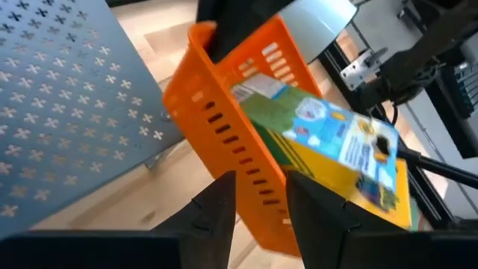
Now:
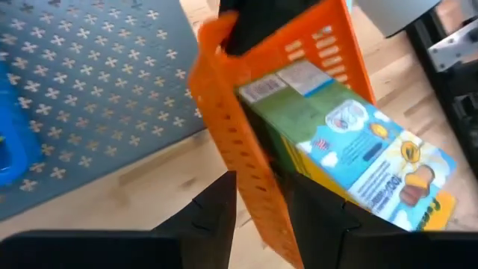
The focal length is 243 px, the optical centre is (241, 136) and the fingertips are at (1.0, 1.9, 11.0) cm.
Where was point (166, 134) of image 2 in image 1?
[128, 158]
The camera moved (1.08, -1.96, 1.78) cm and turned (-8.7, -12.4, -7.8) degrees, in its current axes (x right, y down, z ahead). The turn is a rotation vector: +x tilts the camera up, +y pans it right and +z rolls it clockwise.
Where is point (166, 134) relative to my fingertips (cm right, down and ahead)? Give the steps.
Same point in image 1: (128, 158)
Lens distortion: small
With the camera's turn undone = (128, 158) rotated by (8.7, 12.4, 7.8) degrees = (187, 110)
Shift in y = 110 - 134 = -24 px
Pixels from centre = 110 - 136 = -26 px
Depth = (focal length · move down - pixels from centre · move ahead) / shift = (243 · (-1.96) - (-26) · 1.78) / (-24) = (-476.28 - (-46.28)) / (-24) = -430 / (-24) = 17.9 cm
Right of the camera = (x - centre x) · depth / focal length = (166 - 241) · 17.9 / 243 = -5.5 cm
Down from the camera = (y - centre y) · depth / focal length = (134 - 136) · 17.9 / 243 = -0.1 cm
From the fingertips = (right, down, depth) - fingertips = (-5.5, -0.1, 17.9) - (1.0, 1.9, 11.0) = (-6.5, -2.0, 6.9) cm
Between the fingers? no
